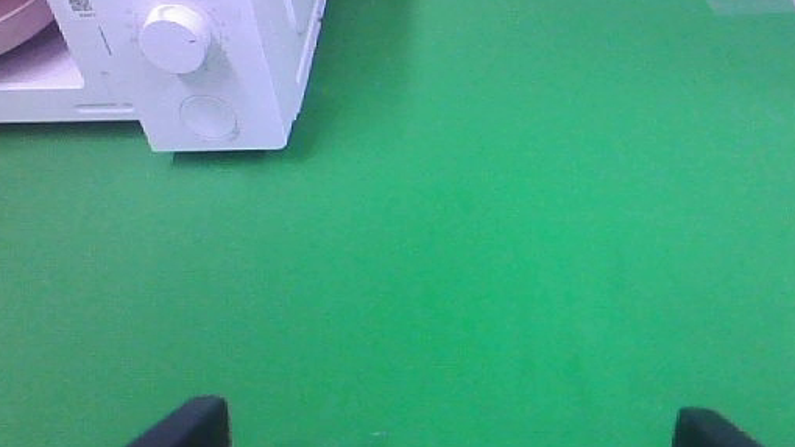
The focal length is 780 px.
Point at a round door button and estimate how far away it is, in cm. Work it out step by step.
Position in the image: (173, 39)
Opposite edges: (160, 68), (190, 9)
Apparent size = sqrt((190 - 160)**2 + (68 - 9)**2) = 66 px
Real size ~ 3.9 cm
Depth = focal length * real size / apparent size = 780 * 3.9 / 66 = 46.1 cm
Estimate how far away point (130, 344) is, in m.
0.437
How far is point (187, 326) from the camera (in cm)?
44.5
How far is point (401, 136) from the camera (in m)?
0.552
